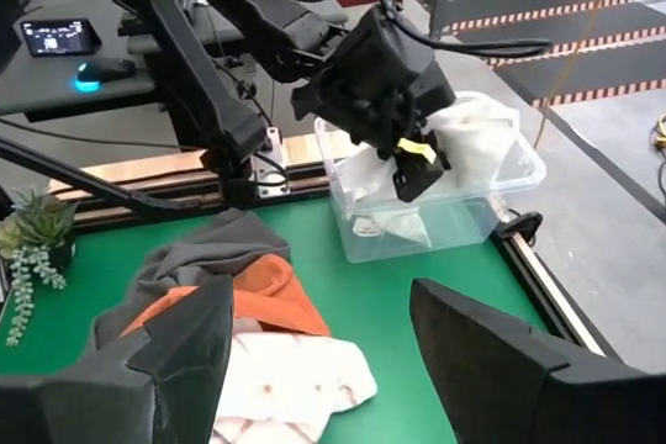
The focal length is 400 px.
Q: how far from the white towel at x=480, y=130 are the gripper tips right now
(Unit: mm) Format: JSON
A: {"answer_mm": 435}
